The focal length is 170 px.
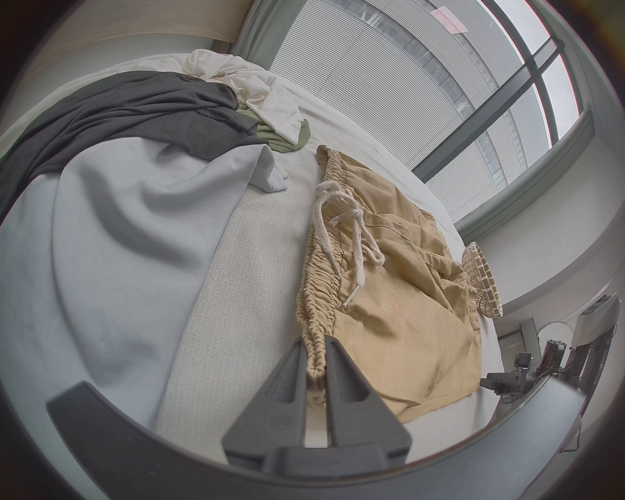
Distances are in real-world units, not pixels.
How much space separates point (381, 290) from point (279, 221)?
11.5 cm

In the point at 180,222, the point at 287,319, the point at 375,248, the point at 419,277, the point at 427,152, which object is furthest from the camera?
the point at 427,152

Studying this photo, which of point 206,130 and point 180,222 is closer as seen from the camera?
point 180,222

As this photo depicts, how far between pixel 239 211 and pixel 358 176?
16.3 cm

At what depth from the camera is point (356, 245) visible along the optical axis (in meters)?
0.140

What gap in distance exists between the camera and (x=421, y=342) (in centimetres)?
14.3

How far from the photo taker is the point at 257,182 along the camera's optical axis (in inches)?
5.87

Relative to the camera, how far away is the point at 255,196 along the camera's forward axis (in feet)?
0.487

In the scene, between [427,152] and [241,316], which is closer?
[241,316]

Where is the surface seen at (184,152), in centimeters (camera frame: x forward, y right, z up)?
(9.9, -9.9, 7.5)

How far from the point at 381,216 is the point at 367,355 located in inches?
5.90

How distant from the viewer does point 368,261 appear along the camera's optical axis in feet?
0.504

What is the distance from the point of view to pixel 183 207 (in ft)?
0.291

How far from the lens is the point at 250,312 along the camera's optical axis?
10.0 centimetres

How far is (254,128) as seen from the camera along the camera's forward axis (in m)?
0.166

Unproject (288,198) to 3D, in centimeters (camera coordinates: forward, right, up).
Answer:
(17.3, -2.5, 5.5)

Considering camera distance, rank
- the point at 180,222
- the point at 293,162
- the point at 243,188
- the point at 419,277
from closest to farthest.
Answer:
the point at 180,222 → the point at 243,188 → the point at 419,277 → the point at 293,162

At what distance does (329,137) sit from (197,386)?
0.460 metres

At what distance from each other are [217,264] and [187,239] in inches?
1.01

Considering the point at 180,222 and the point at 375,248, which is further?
the point at 375,248

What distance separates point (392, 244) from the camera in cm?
17.6

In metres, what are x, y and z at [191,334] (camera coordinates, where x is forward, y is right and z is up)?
(0.076, -0.068, -0.047)

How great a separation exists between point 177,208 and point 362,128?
4.191ft
